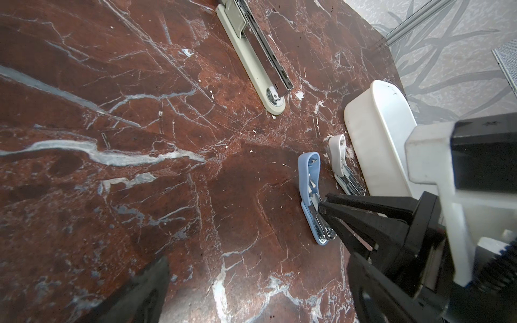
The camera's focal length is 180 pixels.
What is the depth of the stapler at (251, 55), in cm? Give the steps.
True span ≈ 4.1 cm
Edges: (241, 61), (269, 46)
Span in pixels = √((269 - 241)² + (61 - 46)²) = 32 px
Distance = focal length · true span / span in pixels = 180 · 4.1 / 32 = 23.1 cm
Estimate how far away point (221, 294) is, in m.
0.16
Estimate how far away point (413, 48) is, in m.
0.68
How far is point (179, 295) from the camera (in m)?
0.14
